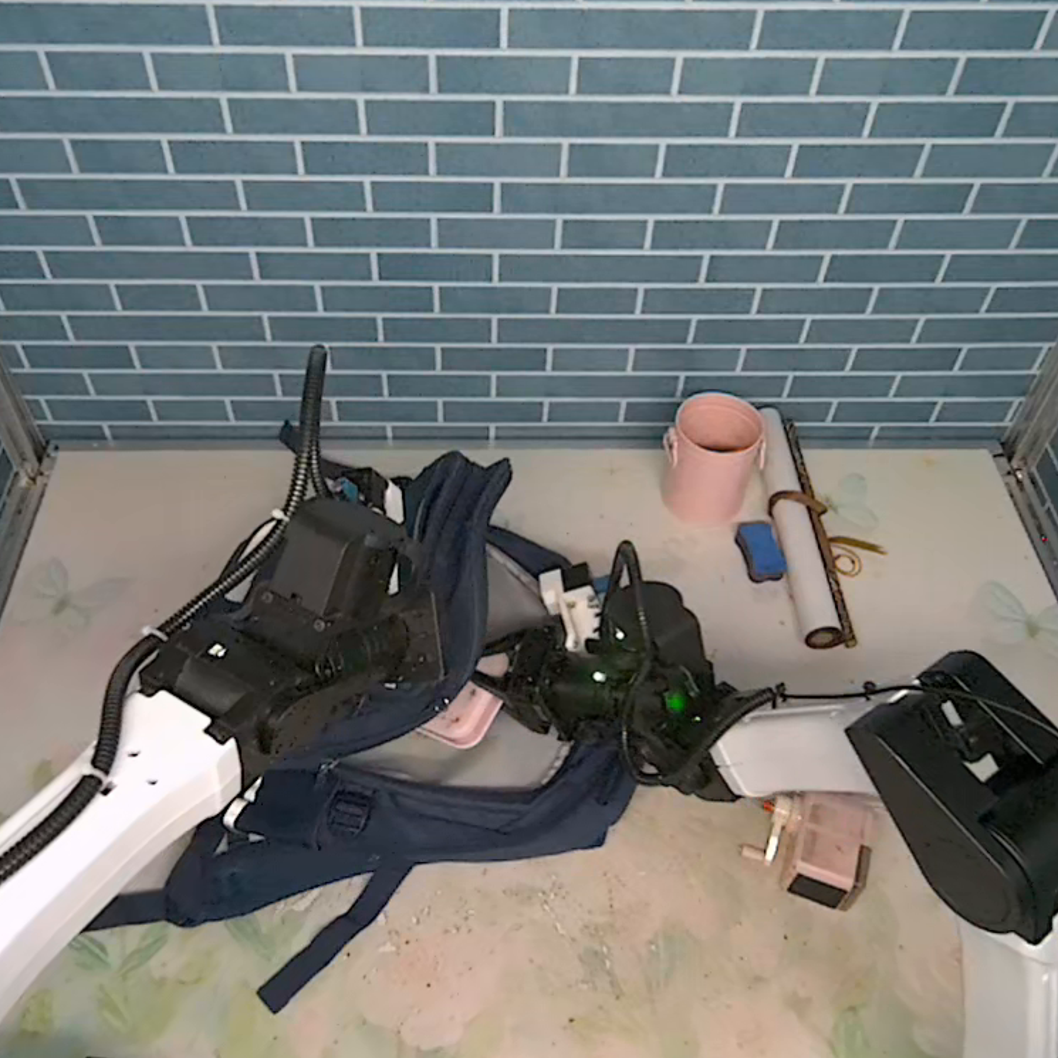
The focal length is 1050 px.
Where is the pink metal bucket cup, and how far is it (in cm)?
(715, 450), 108.4 cm
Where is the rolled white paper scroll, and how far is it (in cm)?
(815, 584), 107.8 cm
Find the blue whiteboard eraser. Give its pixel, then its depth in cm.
(766, 557), 112.2 cm
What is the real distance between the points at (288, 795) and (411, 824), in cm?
10.9
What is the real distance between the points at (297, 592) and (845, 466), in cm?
84.3
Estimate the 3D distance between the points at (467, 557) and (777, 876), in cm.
39.9
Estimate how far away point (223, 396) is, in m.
1.218
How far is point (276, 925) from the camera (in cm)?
87.9
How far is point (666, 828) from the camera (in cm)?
93.6
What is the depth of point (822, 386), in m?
1.218
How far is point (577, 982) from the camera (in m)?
0.851
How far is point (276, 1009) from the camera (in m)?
0.835
